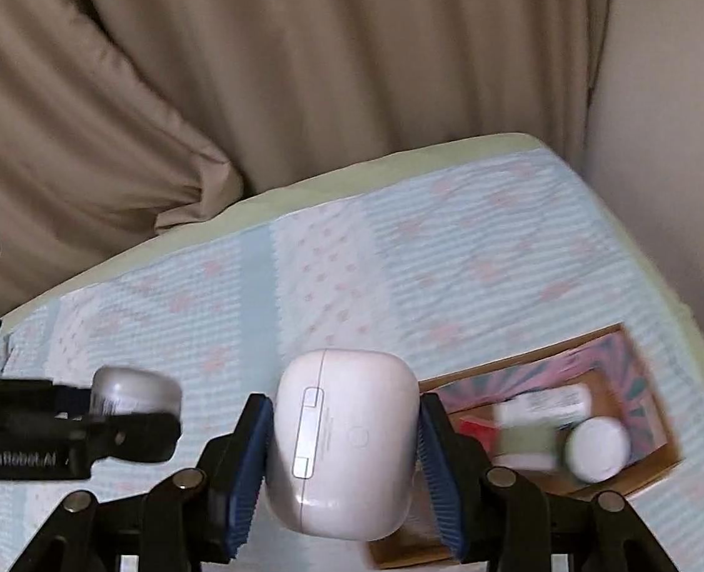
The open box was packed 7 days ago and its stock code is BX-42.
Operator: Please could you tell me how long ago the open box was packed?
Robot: The open box was packed 7 days ago.
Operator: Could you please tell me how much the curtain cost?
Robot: Sorry, the photo can't show that.
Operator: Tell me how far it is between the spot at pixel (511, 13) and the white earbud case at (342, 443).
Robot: 833 mm or so.
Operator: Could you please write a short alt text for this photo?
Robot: A robot gripper holds a rounded white case above a patterned bedspread, with an open box of small items nearby.
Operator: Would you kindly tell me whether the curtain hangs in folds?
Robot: Yes, it does.
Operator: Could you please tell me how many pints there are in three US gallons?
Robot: There are 24 US pints in three US gallons.
